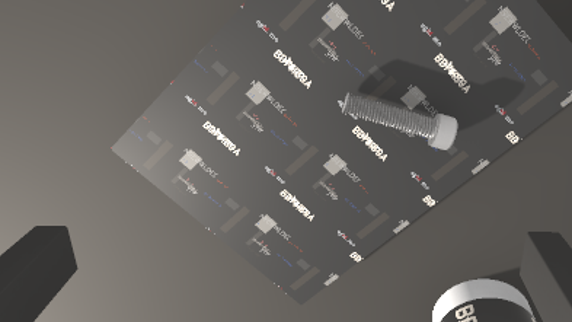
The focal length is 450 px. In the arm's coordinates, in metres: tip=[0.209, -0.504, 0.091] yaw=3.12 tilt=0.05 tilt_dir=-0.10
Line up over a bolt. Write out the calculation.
Bolt: pixel (400, 118)
Spot straight below the gripper: (342, 72)
Offset right in the picture ≈ 0.027 m
Offset up in the picture ≈ -0.017 m
Picture right, in the arm's axes = (cos(yaw), sin(yaw)) = (cos(3.12), sin(3.12)) = (-1.000, 0.022)
Picture up, in the arm's axes = (-sin(yaw), cos(yaw)) = (-0.022, -1.000)
Move = offset right · picture right + offset up · picture up = 0.027 · (-1.000, 0.022) + (-0.017) · (-0.022, -1.000) = (-0.027, 0.018) m
New position = tip + move = (0.209, -0.504) + (-0.027, 0.018) = (0.182, -0.486) m
Distance to move = √((-0.027)² + 0.018²) = 0.032 m
Already lined up (within 0.02 m)? 0.032 ≥ 0.02, so no
